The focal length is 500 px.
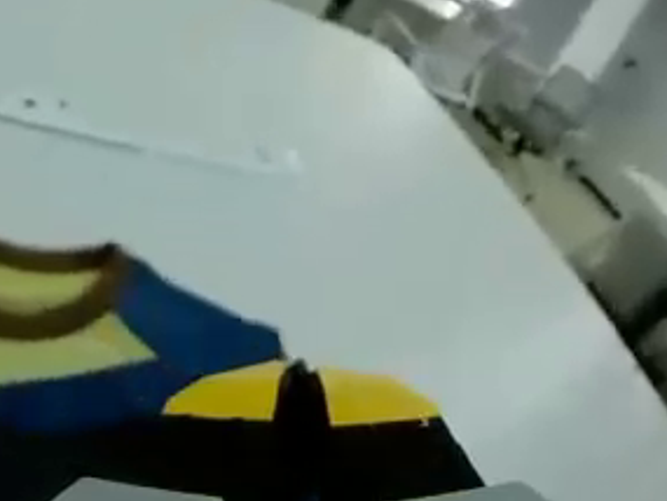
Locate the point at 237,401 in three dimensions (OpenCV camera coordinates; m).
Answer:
(-0.018, 0.030, 0.093)

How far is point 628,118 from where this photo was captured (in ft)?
13.493

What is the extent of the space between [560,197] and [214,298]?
13.184 feet

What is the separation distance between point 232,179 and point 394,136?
338mm

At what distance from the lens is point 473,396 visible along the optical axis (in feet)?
1.274

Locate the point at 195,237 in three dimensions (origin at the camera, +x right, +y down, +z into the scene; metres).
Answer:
(-0.102, -0.008, 0.360)

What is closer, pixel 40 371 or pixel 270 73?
pixel 40 371

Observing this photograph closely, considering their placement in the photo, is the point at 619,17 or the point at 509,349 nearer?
the point at 509,349

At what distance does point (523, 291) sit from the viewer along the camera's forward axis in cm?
56.2

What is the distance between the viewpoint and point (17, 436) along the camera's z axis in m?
0.191

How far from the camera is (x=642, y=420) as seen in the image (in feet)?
1.605

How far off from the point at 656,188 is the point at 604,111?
2732 mm

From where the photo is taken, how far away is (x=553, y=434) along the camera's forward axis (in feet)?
1.312

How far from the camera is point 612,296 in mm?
2296

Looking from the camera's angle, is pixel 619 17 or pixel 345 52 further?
pixel 619 17

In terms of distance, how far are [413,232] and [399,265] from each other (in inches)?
2.82

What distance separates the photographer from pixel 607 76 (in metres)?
4.275

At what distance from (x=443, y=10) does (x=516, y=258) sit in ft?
8.981

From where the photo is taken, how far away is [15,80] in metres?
0.359

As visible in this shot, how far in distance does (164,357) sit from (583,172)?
507.4 cm

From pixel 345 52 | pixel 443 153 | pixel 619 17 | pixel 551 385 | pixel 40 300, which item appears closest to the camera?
pixel 40 300

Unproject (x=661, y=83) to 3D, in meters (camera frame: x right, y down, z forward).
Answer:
(3.177, -1.413, 3.797)

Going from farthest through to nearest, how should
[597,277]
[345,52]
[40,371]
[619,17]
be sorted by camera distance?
[619,17]
[597,277]
[345,52]
[40,371]
